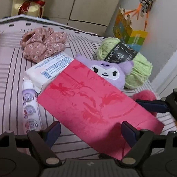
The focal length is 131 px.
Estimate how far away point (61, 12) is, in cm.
79.9
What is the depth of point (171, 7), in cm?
46.9
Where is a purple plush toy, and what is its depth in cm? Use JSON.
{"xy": [110, 71], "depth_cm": 21.3}
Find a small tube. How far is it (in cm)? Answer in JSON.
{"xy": [29, 105], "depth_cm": 15.4}
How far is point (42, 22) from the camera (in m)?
0.37
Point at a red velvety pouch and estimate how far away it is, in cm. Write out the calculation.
Position in the image: (93, 107)
Opposite edges: (80, 138), (118, 89)
Size in pixels = √((118 - 80)² + (138 - 89)²) = 62 px
Actual size ≈ 8.9 cm
Depth = focal length × actual size / size in pixels = 131 × 8.9 / 62 = 18.8 cm
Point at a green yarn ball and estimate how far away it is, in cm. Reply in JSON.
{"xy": [133, 63], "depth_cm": 22.8}
